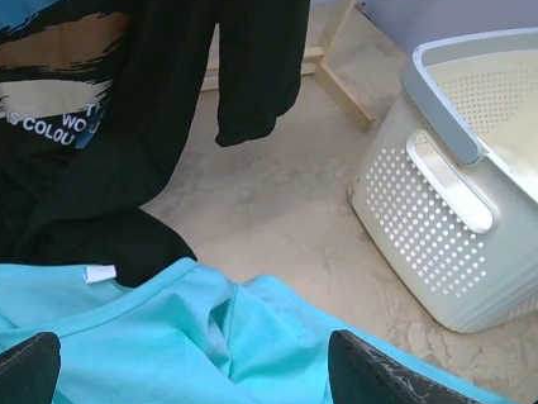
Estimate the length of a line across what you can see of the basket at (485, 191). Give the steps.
Actual size ≈ 31.6 cm
Opposite edges: (484, 34), (484, 327)
Apparent size = 327 − 34 = 293 px
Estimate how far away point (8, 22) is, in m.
0.44
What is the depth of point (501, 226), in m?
0.42
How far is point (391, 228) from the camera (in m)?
0.55
